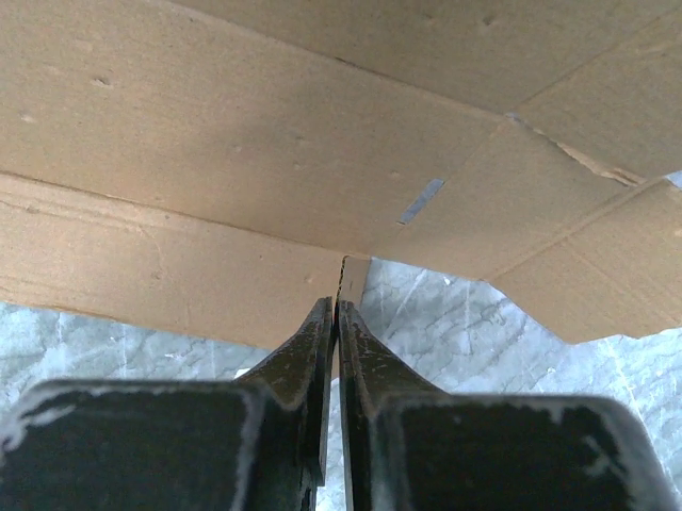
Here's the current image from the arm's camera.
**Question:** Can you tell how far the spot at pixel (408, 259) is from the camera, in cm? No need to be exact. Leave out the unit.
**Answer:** 18

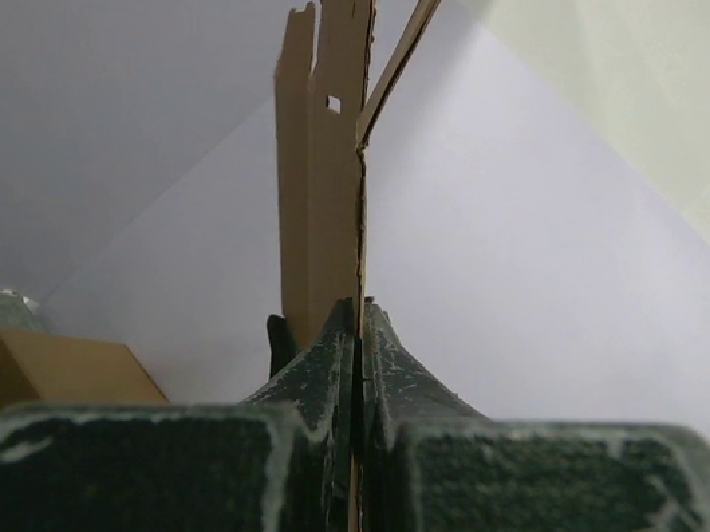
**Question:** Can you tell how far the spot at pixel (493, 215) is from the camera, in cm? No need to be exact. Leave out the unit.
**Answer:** 85

